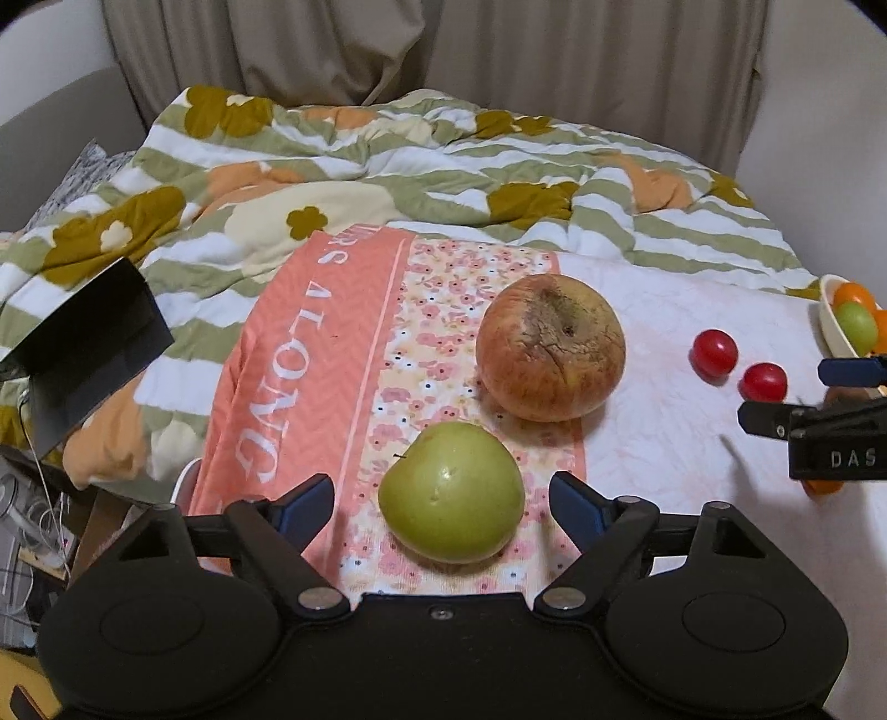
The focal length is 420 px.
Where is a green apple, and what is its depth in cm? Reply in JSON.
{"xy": [450, 498], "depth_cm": 13.7}
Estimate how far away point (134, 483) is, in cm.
46.4
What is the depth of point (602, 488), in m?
0.186
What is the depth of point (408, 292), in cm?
26.2
